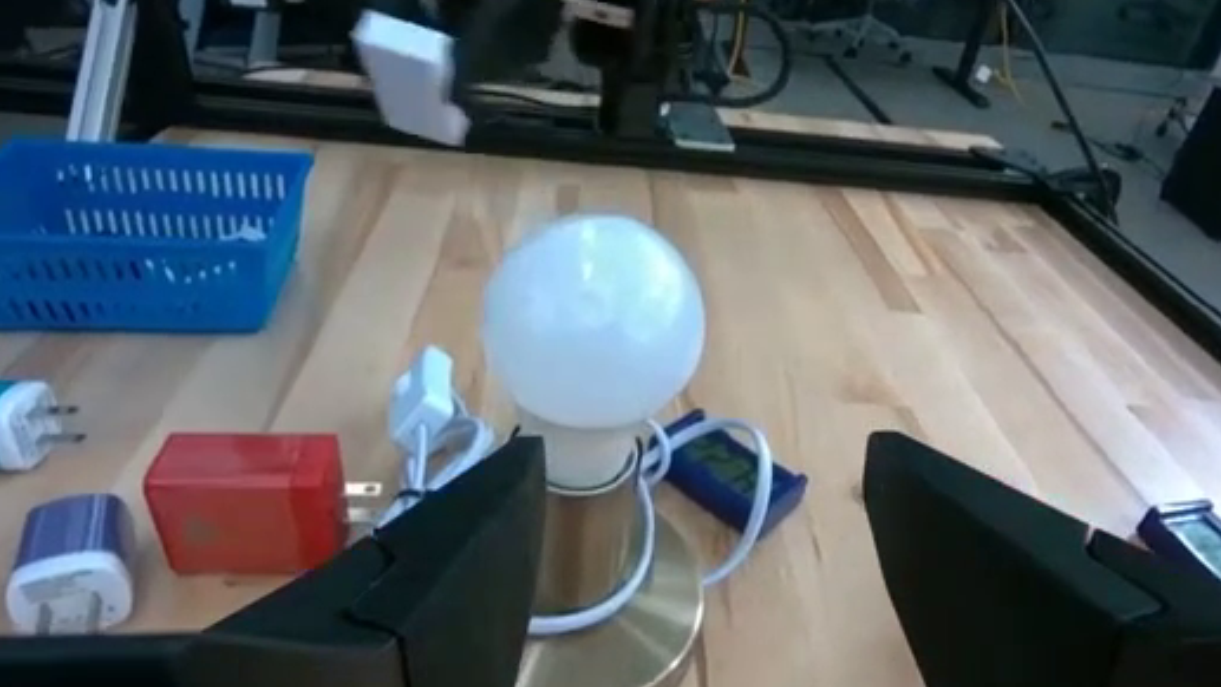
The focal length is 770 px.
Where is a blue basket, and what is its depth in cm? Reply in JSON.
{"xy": [100, 241], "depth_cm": 34.2}
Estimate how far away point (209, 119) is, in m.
0.592
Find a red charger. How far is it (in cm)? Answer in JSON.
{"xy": [242, 489], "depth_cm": 25.0}
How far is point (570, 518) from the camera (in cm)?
22.7
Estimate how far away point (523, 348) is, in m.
0.192
